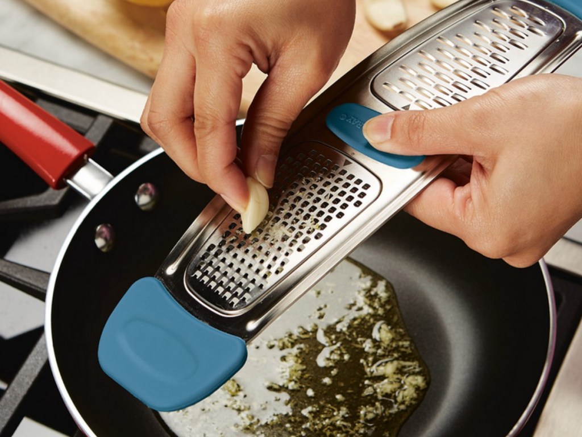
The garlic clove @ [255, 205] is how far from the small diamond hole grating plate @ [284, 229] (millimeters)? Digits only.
16
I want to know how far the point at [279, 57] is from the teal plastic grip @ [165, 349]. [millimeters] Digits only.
133
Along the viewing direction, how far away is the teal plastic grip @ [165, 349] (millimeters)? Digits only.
397
